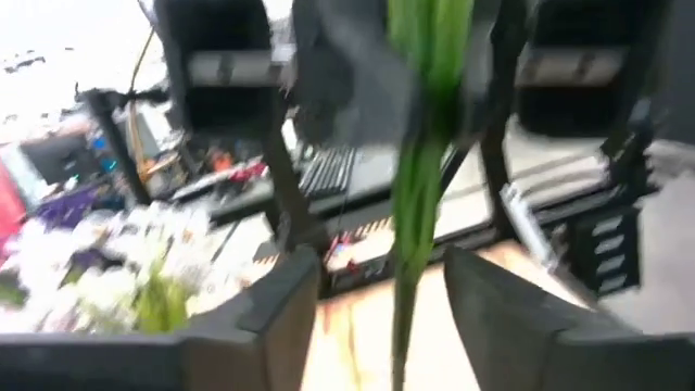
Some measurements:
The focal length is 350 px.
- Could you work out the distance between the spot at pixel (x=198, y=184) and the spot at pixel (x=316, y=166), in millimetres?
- About 398mm apart.
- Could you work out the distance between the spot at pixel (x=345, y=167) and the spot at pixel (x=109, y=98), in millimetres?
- About 678mm apart.
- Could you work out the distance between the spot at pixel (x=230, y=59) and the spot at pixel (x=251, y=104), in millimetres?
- About 20mm apart.
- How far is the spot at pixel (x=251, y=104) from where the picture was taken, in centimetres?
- That's 15cm.
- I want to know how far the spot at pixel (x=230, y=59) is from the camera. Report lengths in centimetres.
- Close to 14cm.
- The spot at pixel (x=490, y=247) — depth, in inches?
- I'd estimate 25in.
